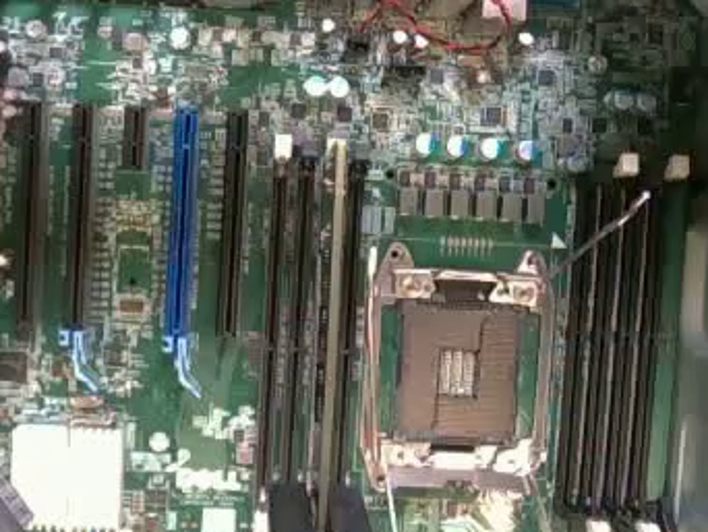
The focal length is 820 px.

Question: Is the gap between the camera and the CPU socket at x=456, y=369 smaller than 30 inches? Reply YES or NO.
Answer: YES

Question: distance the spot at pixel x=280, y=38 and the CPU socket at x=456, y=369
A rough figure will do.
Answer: 6 inches

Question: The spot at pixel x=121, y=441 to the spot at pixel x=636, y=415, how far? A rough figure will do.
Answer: 8 inches

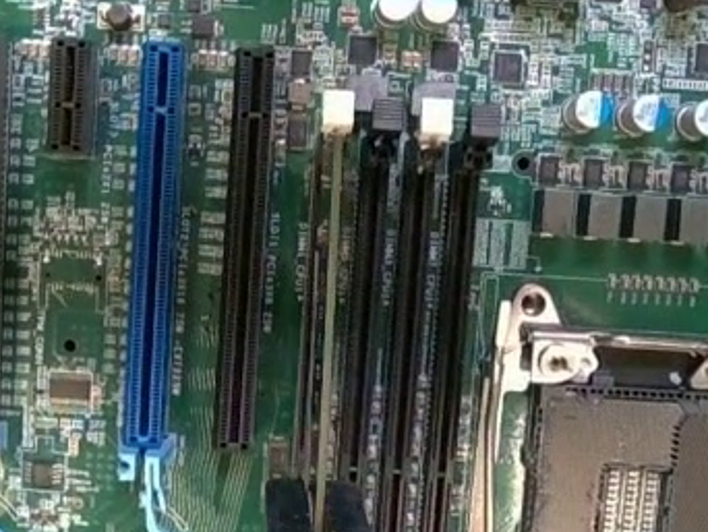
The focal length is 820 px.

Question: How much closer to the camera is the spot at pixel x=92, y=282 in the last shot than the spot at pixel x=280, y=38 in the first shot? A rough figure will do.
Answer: 6 inches

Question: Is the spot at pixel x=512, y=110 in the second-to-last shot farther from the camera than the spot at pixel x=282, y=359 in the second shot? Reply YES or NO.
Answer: YES

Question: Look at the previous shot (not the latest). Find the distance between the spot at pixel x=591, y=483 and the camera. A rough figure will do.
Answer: 14 inches

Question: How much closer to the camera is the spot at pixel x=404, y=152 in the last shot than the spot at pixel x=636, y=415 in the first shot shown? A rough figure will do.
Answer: 6 inches

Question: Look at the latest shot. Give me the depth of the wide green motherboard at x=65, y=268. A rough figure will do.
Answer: 7 inches

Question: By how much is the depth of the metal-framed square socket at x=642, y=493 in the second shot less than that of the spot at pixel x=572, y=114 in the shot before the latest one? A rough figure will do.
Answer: 6 inches

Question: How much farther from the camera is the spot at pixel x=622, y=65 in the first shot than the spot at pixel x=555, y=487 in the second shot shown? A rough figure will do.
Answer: 6 inches

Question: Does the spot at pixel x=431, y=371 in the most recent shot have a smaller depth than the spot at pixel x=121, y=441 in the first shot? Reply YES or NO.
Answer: YES

